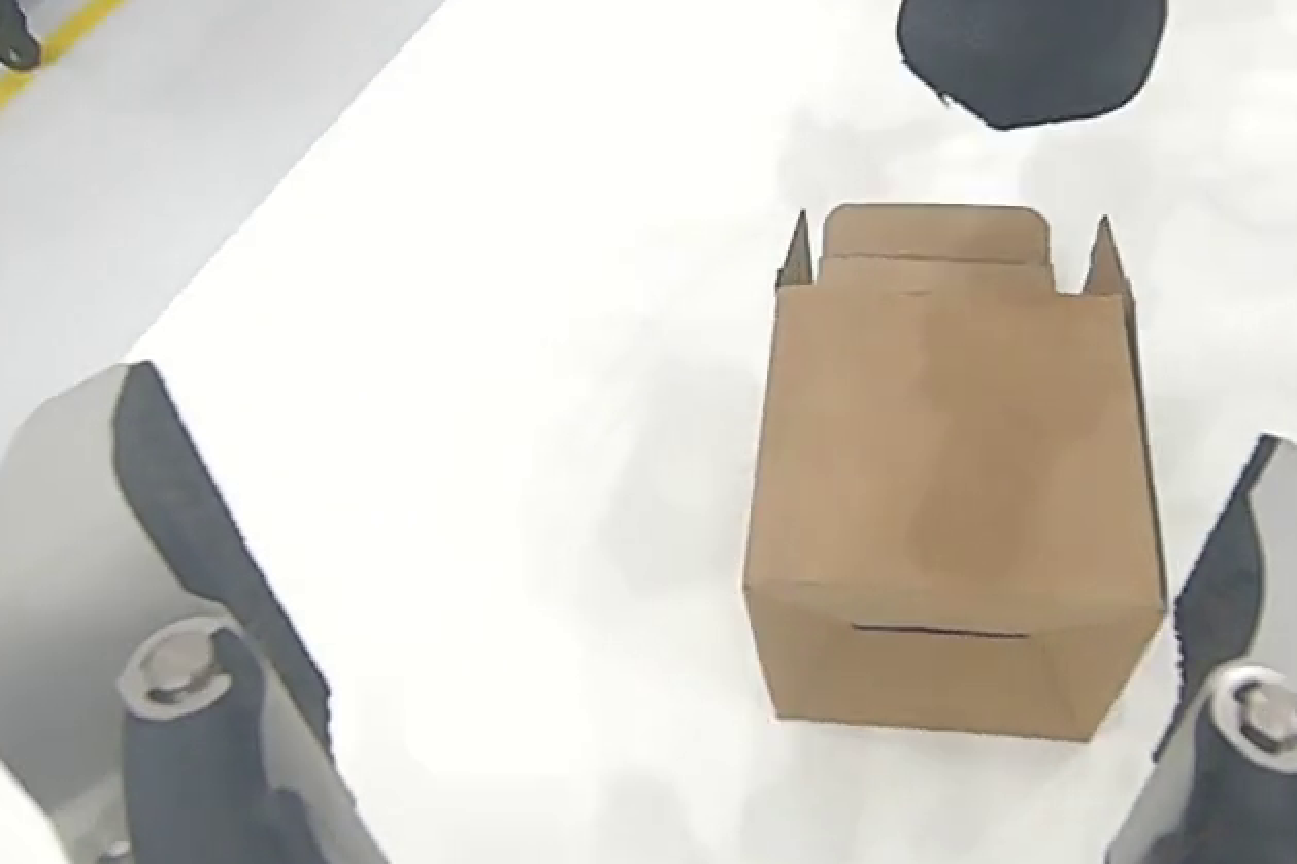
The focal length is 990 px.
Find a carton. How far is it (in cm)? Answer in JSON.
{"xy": [953, 491], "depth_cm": 20.5}
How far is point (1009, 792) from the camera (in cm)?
24.2
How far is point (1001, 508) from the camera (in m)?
0.20
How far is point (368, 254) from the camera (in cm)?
38.2
